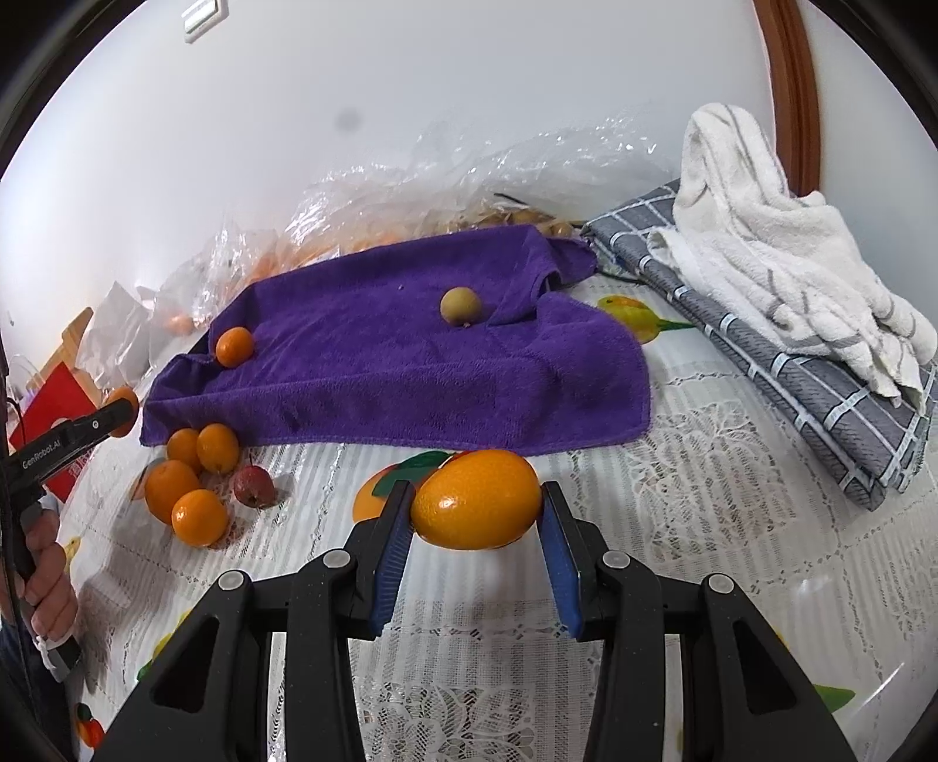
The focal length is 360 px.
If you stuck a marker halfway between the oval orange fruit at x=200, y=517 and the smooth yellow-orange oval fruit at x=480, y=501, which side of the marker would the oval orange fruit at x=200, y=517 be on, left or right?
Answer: left
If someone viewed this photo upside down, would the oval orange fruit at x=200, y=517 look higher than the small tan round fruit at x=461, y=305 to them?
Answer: yes
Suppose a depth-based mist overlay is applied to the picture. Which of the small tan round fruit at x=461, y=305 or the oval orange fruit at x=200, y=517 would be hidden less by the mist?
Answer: the oval orange fruit
